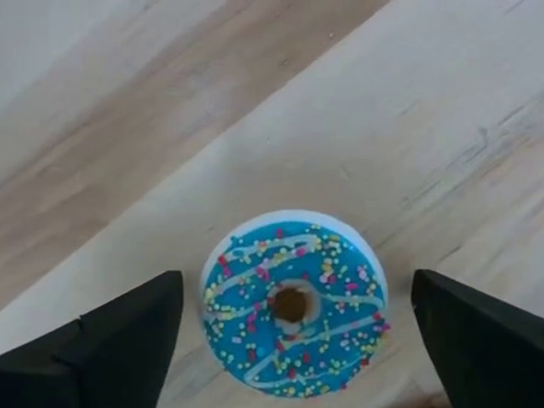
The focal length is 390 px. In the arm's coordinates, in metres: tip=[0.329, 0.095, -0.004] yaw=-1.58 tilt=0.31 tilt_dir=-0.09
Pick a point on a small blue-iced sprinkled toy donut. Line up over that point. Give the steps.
Small blue-iced sprinkled toy donut: at (294, 302)
Spot straight below the gripper: (301, 290)
Error right in the picture ≈ -0.003 m
Error up in the picture ≈ -0.002 m
Picture right, in the arm's axes = (cos(yaw), sin(yaw)) = (cos(-1.58), sin(-1.58)) = (-0.009, -1.000)
Picture up, in the arm's axes = (-sin(yaw), cos(yaw)) = (1.000, -0.009)
Move = error right · picture right + error up · picture up = -0.003 · (-0.009, -1.000) + (-0.002) · (1.000, -0.009) = (-0.002, 0.003) m
Target = tip + move = (0.329, 0.095) + (-0.002, 0.003) = (0.327, 0.098) m
Distance to move = √((-0.002)² + 0.003²) = 0.004 m
Lined up before moving (within 0.02 m)? 0.004 < 0.02, so yes
